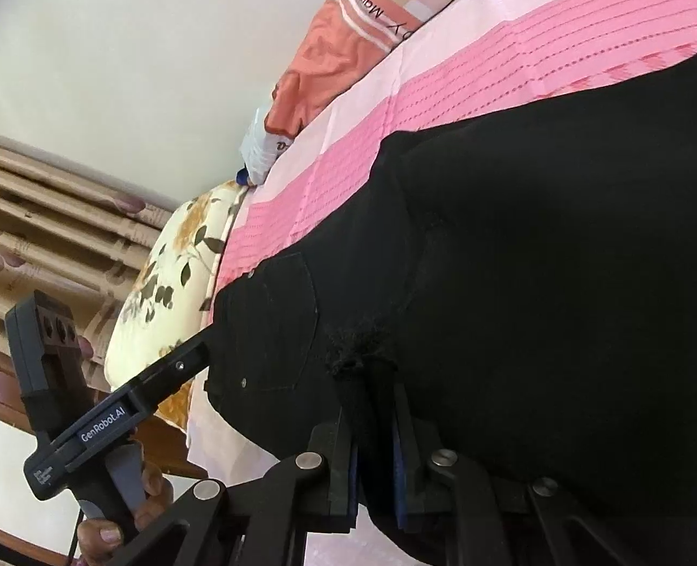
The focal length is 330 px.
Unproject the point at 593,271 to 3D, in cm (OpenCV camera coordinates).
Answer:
(8.3, -0.6, 9.1)

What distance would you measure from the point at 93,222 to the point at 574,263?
130.4 centimetres

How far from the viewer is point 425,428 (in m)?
0.088

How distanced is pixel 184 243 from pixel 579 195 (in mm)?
832

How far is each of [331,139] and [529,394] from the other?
42.2 centimetres

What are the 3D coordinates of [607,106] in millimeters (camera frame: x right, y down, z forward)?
(113, -83, 99)

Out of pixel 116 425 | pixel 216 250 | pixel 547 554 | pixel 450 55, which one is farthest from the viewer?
pixel 216 250

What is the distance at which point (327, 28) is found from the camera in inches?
16.33

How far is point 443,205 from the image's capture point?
0.161 meters

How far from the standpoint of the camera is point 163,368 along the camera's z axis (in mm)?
152

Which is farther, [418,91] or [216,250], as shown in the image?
[216,250]

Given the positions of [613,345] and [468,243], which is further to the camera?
[468,243]

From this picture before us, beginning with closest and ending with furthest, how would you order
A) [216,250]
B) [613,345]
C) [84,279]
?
[613,345]
[216,250]
[84,279]

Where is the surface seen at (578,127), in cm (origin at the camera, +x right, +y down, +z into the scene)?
(9.9, -7.2, 10.9)

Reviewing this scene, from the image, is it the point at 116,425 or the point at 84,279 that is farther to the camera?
the point at 84,279

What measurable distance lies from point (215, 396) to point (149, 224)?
0.986m

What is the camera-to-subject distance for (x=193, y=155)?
2.860 feet

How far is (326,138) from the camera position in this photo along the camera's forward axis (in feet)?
1.477

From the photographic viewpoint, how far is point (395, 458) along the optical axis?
0.080 metres

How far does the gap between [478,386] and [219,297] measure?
1.163 ft

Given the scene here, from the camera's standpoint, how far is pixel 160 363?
0.156 m

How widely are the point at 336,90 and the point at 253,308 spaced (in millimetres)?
389

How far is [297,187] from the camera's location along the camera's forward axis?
471mm
